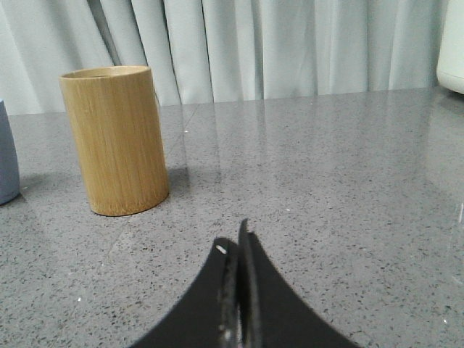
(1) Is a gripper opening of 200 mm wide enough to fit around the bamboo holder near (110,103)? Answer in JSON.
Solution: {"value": true}
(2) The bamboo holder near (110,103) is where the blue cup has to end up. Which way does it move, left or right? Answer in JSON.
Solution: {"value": "right"}
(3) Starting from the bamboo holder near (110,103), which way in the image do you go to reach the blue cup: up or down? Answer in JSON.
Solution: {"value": "down"}
